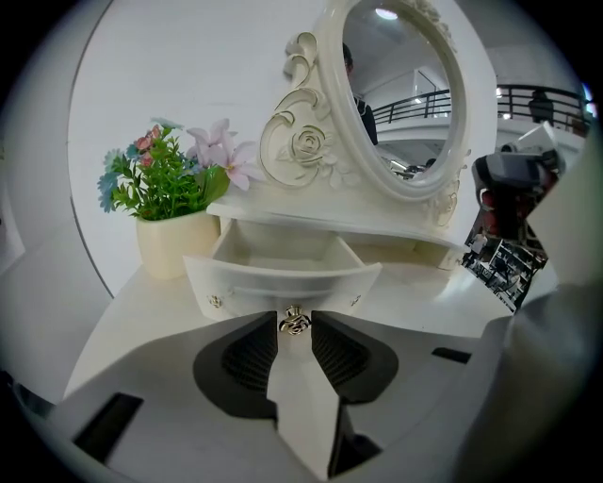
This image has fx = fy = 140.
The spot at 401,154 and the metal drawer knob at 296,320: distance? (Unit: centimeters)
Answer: It's about 430.2 cm.
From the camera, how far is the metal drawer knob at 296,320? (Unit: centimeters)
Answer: Roughly 10.5 cm from the viewpoint.
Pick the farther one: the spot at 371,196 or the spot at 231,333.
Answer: That would be the spot at 371,196.
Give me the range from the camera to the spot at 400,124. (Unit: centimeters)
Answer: That's 238.9 cm.
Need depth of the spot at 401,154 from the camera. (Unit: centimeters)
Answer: 276.6 cm, roughly.
